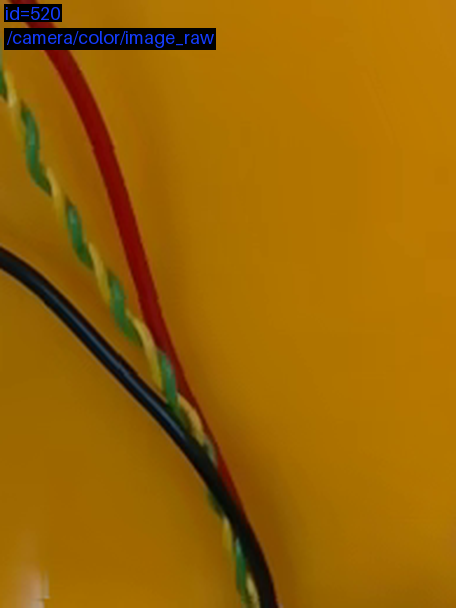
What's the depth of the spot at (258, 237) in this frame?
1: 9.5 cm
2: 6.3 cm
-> 1
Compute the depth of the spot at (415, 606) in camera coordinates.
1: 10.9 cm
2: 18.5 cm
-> 1
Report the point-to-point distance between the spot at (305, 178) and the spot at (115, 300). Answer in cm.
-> 2.3 cm
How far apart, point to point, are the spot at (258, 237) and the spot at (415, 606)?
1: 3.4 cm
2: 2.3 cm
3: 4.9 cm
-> 3
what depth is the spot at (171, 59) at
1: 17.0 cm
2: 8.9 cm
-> 2
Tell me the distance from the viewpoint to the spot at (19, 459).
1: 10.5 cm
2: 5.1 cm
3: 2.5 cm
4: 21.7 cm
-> 1
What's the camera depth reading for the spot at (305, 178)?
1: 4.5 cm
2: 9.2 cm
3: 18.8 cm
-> 2
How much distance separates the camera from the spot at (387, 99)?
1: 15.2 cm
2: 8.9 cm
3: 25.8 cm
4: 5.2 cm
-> 2
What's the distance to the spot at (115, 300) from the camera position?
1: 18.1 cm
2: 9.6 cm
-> 2
